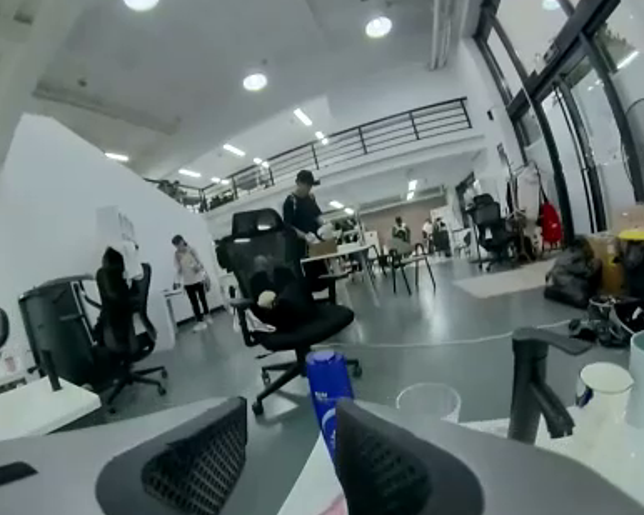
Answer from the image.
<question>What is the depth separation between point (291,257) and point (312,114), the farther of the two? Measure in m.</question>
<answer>5.11</answer>
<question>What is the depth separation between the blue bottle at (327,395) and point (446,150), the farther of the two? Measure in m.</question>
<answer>5.14</answer>
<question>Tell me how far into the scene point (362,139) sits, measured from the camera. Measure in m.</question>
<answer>5.99</answer>
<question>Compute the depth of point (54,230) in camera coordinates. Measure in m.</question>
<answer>1.94</answer>
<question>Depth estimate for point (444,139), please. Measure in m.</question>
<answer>5.35</answer>
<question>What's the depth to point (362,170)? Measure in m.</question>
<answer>6.11</answer>
